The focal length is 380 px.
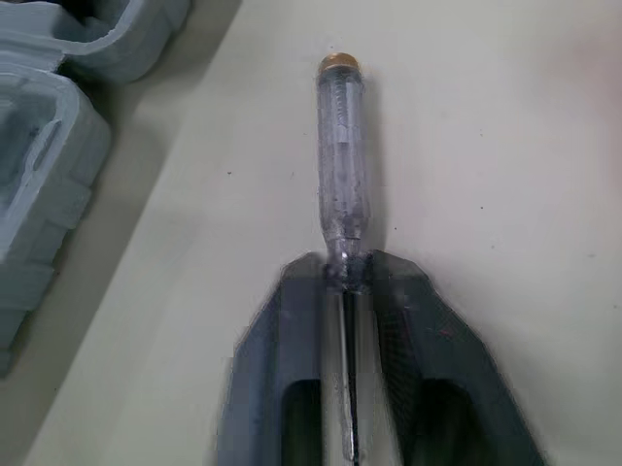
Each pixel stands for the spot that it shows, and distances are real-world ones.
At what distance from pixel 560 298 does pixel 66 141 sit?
0.444 ft

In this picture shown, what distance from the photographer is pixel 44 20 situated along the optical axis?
12.2 cm

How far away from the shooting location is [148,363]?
10.4cm

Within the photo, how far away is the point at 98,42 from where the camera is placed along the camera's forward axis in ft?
0.372

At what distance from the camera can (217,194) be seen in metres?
0.115

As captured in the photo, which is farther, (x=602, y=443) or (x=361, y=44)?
(x=361, y=44)

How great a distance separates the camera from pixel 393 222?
0.105m

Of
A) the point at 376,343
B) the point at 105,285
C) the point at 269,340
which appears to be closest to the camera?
the point at 269,340

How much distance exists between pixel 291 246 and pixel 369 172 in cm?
3.1

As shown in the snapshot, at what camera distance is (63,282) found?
11.5 cm

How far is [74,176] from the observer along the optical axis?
108 mm

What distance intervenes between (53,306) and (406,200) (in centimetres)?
10.8

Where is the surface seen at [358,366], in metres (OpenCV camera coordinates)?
(0.011, 0.032, 0.090)

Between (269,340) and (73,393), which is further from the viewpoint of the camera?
(73,393)

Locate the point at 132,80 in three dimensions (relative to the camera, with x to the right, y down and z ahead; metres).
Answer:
(-0.059, -0.050, 0.125)

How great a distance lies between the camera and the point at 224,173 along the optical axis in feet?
0.383

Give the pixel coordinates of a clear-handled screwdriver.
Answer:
(342,164)

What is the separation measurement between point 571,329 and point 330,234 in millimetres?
61
